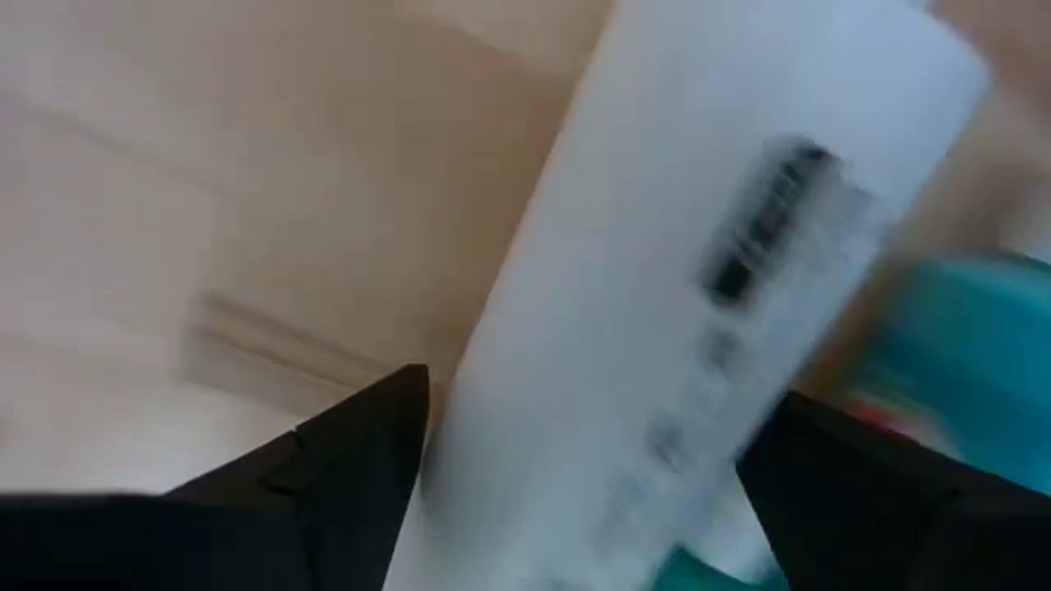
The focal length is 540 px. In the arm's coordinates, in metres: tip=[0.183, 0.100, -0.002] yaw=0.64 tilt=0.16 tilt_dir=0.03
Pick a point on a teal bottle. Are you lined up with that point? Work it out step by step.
Teal bottle: pixel (951, 355)
Spot straight below the gripper: (577, 387)
Gap right in the image: about 0.072 m
Gap up in the image: about 0.009 m
Image right, in the arm's axes = (cos(yaw), sin(yaw)) = (cos(0.64), sin(0.64)) = (0.802, 0.597)
Image up, in the arm's axes = (-sin(yaw), cos(yaw)) = (-0.597, 0.802)
Move = gap right * image right + gap up * image up = 0.072 * (0.802, 0.597) + 0.009 * (-0.597, 0.802) = (0.052, 0.050) m
New position = tip + move = (0.183, 0.100) + (0.052, 0.050) = (0.235, 0.150) m
Distance to move = sqrt(0.052^2 + 0.050^2) = 0.072 m
Lined up (within 0.02 m)? 0.072 >= 0.02, so no
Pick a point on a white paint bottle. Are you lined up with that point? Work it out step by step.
White paint bottle: pixel (706, 296)
Spot straight below the gripper: (577, 387)
Gap right in the image: about 0.008 m
Gap up in the image: about 0.035 m
Image right, in the arm's axes = (cos(yaw), sin(yaw)) = (cos(0.64), sin(0.64)) = (0.802, 0.597)
Image up, in the arm's axes = (-sin(yaw), cos(yaw)) = (-0.597, 0.802)
Move = gap right * image right + gap up * image up = 0.008 * (0.802, 0.597) + 0.035 * (-0.597, 0.802) = (-0.014, 0.033) m
New position = tip + move = (0.183, 0.100) + (-0.014, 0.033) = (0.169, 0.133) m
Distance to move = sqrt((-0.014)^2 + 0.033^2) = 0.036 m
Lined up (within 0.02 m)? 0.036 >= 0.02, so no
